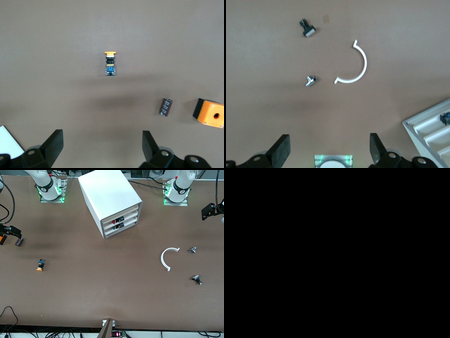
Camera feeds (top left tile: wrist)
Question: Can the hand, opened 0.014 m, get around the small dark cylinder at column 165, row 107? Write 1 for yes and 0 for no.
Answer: 0

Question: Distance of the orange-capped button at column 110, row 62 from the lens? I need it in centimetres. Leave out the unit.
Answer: 45

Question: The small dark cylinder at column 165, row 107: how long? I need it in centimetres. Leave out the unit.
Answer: 7

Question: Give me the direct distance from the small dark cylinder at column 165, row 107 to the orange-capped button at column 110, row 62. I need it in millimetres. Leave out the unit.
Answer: 258

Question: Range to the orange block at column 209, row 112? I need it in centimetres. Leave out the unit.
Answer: 45

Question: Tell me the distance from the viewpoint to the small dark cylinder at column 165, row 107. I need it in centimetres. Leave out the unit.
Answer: 49

